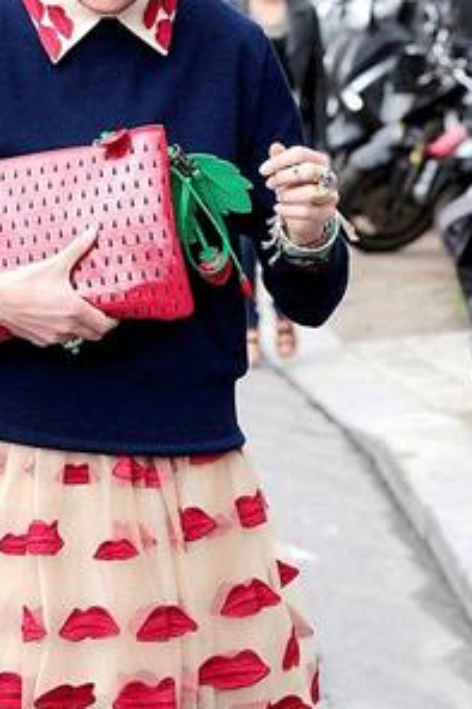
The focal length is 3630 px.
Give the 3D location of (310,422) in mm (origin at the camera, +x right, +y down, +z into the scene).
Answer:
(242, 222, 11816)

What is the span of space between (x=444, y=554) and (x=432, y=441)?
169cm

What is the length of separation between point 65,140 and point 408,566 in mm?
5214

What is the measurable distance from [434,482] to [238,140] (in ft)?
19.2

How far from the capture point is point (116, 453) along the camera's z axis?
403cm

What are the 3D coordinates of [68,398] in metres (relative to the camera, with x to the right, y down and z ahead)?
(-0.19, 0.05, 4.01)

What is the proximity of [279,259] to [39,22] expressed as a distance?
387 millimetres

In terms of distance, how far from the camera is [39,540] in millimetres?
4014

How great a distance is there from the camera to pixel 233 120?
161 inches

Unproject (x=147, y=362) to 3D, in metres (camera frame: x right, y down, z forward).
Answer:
(-0.10, 0.01, 4.02)

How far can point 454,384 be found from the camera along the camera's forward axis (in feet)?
40.4

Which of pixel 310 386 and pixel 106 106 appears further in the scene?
pixel 310 386

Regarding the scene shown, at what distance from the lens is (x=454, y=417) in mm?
11356

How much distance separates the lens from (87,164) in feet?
12.9

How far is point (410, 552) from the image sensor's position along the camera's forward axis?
9.33 meters

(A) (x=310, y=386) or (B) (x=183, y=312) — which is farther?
(A) (x=310, y=386)

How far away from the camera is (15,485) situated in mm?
4017

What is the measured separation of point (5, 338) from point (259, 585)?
0.43m

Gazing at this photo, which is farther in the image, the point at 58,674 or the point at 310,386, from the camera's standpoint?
the point at 310,386

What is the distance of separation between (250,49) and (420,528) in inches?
220

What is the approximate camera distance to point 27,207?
396 centimetres
